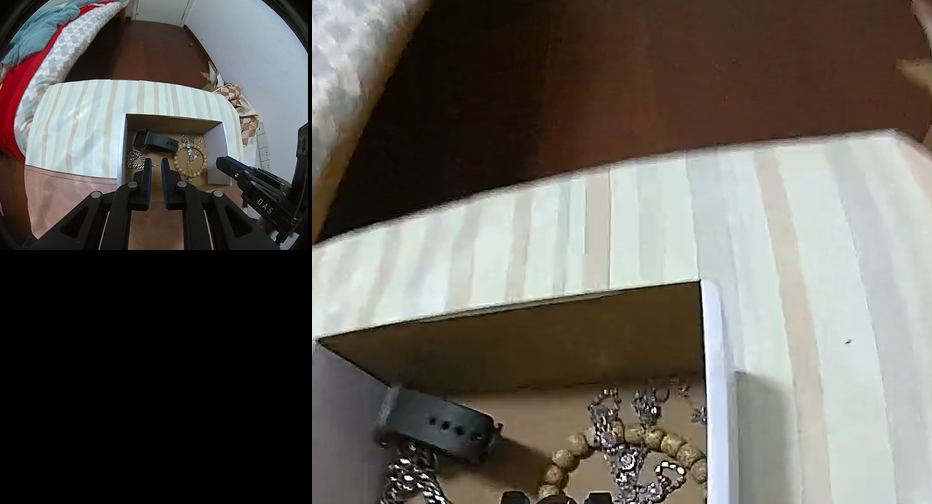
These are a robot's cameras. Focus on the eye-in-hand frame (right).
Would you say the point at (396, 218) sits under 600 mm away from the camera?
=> No.
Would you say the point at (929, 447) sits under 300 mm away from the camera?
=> Yes.
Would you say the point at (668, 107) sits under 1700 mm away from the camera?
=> Yes.
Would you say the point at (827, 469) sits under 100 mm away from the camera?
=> No.
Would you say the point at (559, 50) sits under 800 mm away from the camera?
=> No.
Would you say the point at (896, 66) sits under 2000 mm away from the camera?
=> Yes.
